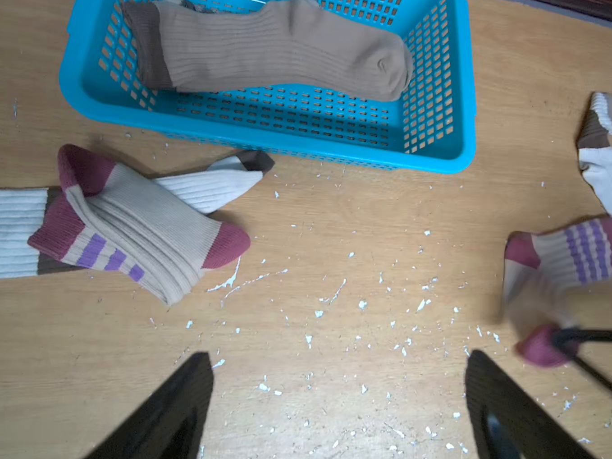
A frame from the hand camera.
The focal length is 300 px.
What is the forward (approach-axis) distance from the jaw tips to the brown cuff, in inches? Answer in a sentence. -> I'd say 9.6 in.
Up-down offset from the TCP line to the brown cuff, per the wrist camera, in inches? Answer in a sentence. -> Moving 2.9 in up aligns it.
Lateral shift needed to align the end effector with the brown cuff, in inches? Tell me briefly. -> Roughly 6.4 in to the left.
